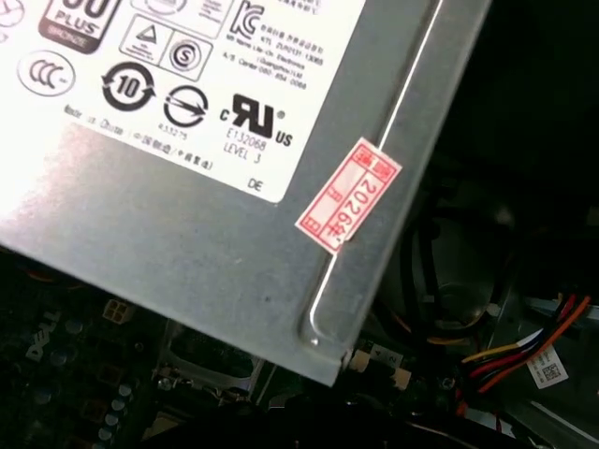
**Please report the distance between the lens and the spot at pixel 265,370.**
Around 18.5 cm.

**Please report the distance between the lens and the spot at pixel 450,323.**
Around 19.1 cm.

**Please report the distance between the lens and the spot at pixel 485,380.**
Around 14.9 cm.

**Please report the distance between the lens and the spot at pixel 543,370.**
Around 15.3 cm.

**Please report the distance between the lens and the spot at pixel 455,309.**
Around 20.3 cm.

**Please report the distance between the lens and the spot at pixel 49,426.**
Around 18.1 cm.

